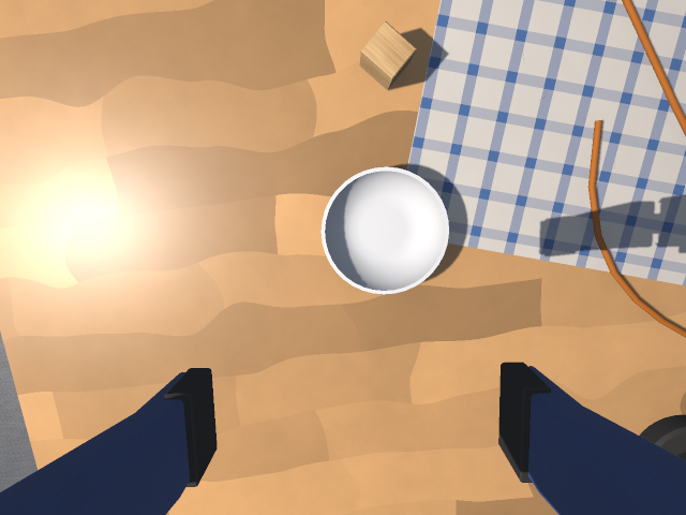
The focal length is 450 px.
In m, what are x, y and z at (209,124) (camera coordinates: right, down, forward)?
(-0.111, -0.111, 0.374)

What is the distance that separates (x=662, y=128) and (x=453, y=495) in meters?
0.37

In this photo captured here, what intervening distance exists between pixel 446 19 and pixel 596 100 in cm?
13.9

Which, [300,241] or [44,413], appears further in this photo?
[44,413]

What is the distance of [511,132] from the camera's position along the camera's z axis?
371mm

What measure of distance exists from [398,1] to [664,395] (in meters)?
0.42

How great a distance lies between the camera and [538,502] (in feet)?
1.41

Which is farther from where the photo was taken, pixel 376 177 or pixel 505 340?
pixel 505 340

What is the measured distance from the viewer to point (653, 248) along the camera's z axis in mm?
385

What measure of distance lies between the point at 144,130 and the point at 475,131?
0.907 feet

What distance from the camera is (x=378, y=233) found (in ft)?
1.25

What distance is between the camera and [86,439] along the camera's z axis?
0.42 metres

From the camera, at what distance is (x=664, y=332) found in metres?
0.40

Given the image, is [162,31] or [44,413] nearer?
[162,31]

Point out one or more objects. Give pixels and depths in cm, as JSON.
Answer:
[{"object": "bowl", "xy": [385, 230], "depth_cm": 38.1}, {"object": "block", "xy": [386, 55], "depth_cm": 32.2}]

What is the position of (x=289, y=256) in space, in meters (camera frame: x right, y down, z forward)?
(-0.046, 0.000, 0.391)

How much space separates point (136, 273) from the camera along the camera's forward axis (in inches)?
15.57

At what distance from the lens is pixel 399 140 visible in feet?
1.23
